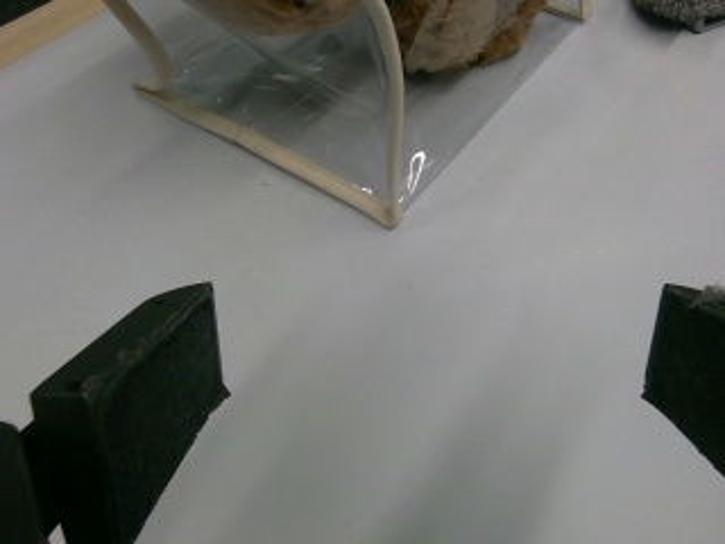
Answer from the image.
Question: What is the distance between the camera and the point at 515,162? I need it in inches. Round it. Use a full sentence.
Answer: As far as I can tell, the point at 515,162 is 11 inches from the camera.

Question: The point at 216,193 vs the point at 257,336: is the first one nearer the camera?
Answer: no

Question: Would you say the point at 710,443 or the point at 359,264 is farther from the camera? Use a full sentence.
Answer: Of the point at 710,443 and the point at 359,264, the camera is farther from the point at 359,264.

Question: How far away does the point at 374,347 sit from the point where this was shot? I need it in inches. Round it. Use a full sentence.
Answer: The photo places the point at 374,347 at a depth of 9 inches.

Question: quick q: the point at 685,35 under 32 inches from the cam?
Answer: yes

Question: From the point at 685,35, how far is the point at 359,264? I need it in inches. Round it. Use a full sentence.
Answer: The distance from the point at 685,35 to the point at 359,264 is 12 inches.

